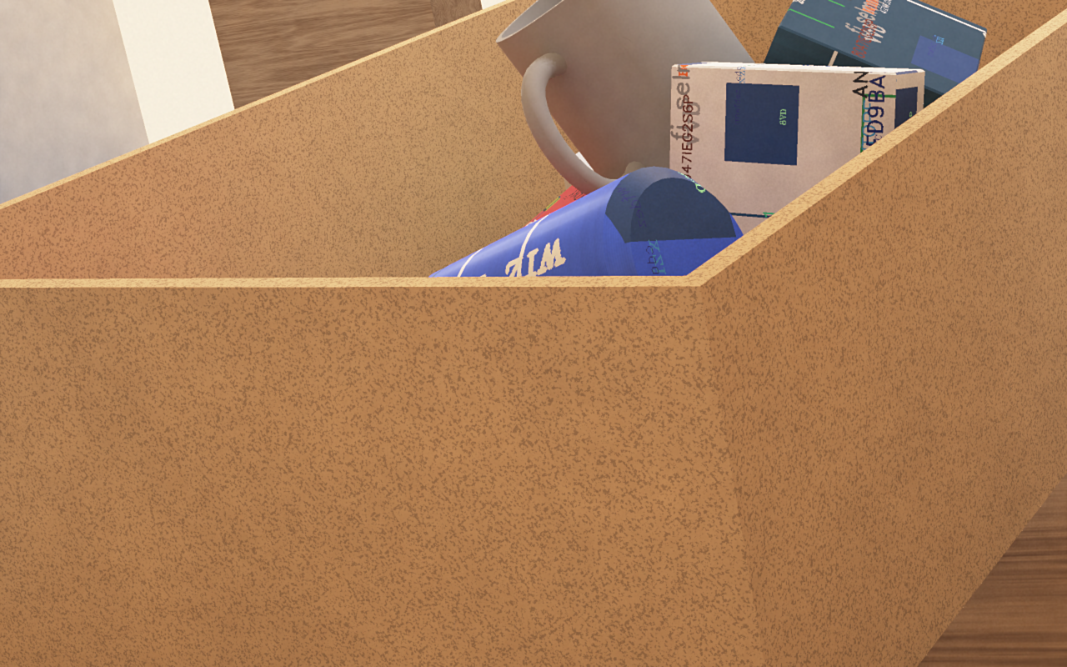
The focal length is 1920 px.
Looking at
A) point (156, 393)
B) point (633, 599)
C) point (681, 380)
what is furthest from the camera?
point (156, 393)

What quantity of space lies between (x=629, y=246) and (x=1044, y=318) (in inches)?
9.17

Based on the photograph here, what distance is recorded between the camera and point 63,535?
0.708 meters

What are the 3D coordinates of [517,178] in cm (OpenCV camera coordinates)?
(-1.0, -9.1, 113.5)

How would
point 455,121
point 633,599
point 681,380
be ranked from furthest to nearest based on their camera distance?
point 455,121 → point 633,599 → point 681,380

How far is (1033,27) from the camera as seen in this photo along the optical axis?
1.057m

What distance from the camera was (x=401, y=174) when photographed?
3.423ft

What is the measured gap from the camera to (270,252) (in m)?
0.957

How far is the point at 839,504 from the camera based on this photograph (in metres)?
0.594

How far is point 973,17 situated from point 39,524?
2.006ft

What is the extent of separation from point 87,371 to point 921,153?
295mm

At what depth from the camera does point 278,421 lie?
0.626 meters

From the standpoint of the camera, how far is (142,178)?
2.902ft

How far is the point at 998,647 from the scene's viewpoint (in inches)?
25.52

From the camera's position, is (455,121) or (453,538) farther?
(455,121)

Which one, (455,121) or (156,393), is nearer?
(156,393)

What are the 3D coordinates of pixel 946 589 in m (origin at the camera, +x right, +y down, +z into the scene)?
(0.143, 0.089, 0.667)

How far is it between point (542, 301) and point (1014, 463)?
0.253 meters

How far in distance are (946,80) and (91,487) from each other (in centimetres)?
35.9

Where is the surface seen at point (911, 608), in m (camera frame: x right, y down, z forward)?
(0.126, 0.092, 0.642)

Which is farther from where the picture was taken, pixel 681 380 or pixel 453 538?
pixel 453 538

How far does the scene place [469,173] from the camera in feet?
3.594

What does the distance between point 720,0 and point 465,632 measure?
629 mm
